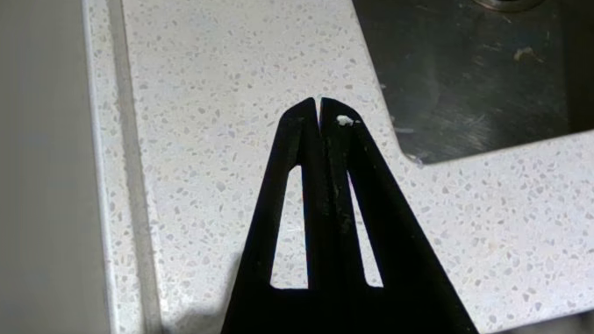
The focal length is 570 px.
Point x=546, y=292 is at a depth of 12.8 inches.
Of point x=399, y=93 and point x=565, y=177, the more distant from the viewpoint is point x=399, y=93.
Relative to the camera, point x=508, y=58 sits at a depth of 25.2 inches.
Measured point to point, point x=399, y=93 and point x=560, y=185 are 11.5 inches apart.
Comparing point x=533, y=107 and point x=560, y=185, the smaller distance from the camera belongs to point x=560, y=185.
